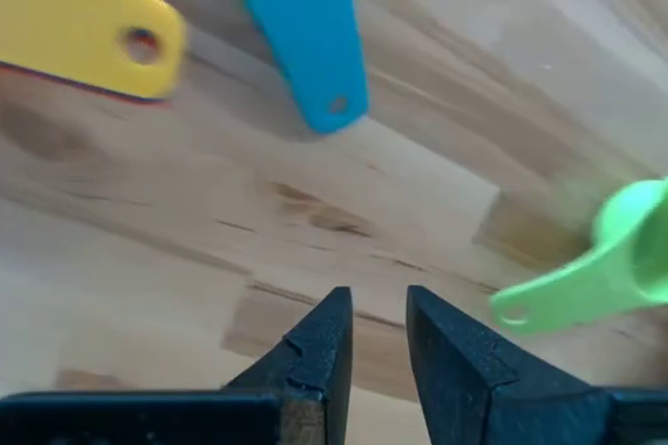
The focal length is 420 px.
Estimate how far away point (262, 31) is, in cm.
17.5
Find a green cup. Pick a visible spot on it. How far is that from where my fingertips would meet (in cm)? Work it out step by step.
Where the fingertips would meet: pixel (386, 304), depth ≈ 10.9 cm
Green cup: pixel (667, 226), depth ≈ 22.1 cm
Ahead = object depth - fingertip depth = 22.1 - 10.9 = 11.2 cm
Right of the fingertips ≈ 16.3 cm
Down from the fingertips ≈ -2.2 cm
Straight-line distance = √(ahead² + right² + down²) = √(11.2² + 16.3² + (-2.2)²) = 19.9 cm
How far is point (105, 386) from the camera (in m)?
0.200
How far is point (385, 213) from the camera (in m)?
0.210
